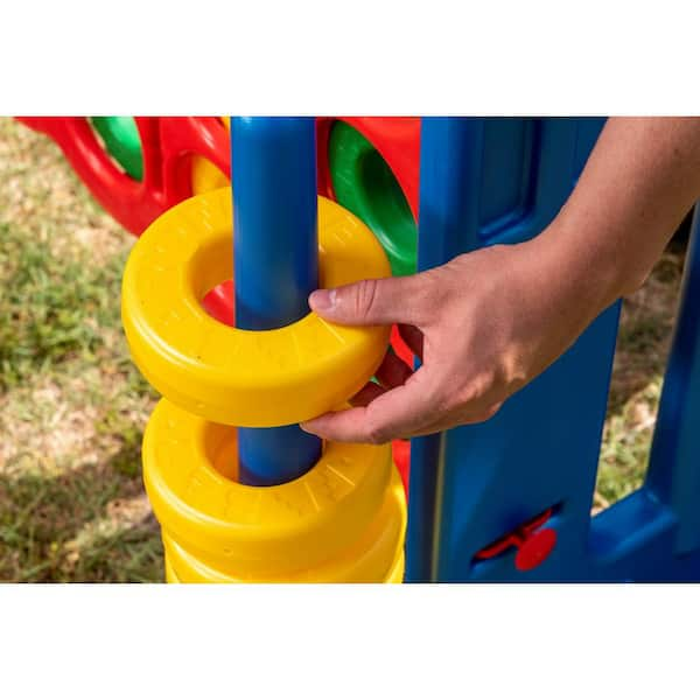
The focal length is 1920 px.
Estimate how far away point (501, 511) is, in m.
1.345
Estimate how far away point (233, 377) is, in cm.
99.9
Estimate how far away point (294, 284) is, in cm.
103.6
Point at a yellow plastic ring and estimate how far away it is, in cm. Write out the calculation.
Pixel: (238, 354)
Edge pixels: (124, 286), (380, 361)
Size in the image = √((380 − 124)² + (361 − 286)²) = 267 px
True size ≈ 14.2 cm
Distance from the camera = focal length × true size / size in the image = 1920 × 14.2 / 267 = 102.1 cm
